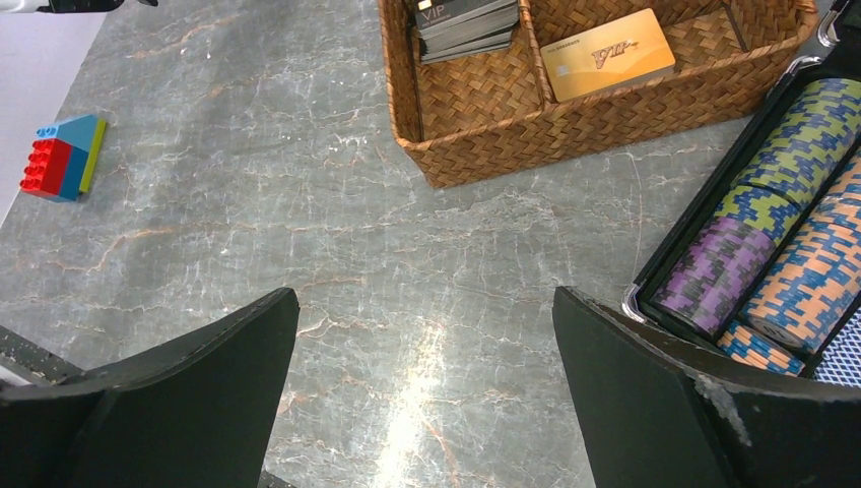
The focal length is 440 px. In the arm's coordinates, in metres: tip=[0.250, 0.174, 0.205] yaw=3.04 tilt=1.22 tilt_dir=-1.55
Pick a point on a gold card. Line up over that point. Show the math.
Gold card: pixel (617, 55)
Going straight down, the gripper lands at: (510, 345)
Offset right in the picture ≈ 0.099 m
Offset up in the picture ≈ 0.207 m
Picture right, in the arm's axes = (cos(yaw), sin(yaw)) = (cos(3.04), sin(3.04)) = (-0.995, 0.101)
Picture up, in the arm's axes = (-sin(yaw), cos(yaw)) = (-0.101, -0.995)
Move = offset right × picture right + offset up × picture up = 0.099 × (-0.995, 0.101) + 0.207 × (-0.101, -0.995) = (-0.119, -0.196) m
New position = tip + move = (0.250, 0.174) + (-0.119, -0.196) = (0.131, -0.022) m
Length of the move = √((-0.119)² + (-0.196)²) = 0.229 m
Lined up to begin with (within 0.02 m)? 0.229 ≥ 0.02, so no
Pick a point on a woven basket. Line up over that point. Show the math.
Woven basket: pixel (527, 131)
Going straight down, the gripper lands at: (510, 345)
Offset right in the picture ≈ 0.029 m
Offset up in the picture ≈ 0.137 m
Picture right, in the arm's axes = (cos(yaw), sin(yaw)) = (cos(3.04), sin(3.04)) = (-0.995, 0.101)
Picture up, in the arm's axes = (-sin(yaw), cos(yaw)) = (-0.101, -0.995)
Move = offset right × picture right + offset up × picture up = 0.029 × (-0.995, 0.101) + 0.137 × (-0.101, -0.995) = (-0.043, -0.133) m
New position = tip + move = (0.250, 0.174) + (-0.043, -0.133) = (0.207, 0.041) m
Length of the move = √((-0.043)² + (-0.133)²) = 0.140 m
Lined up to begin with (within 0.02 m)? 0.140 ≥ 0.02, so no
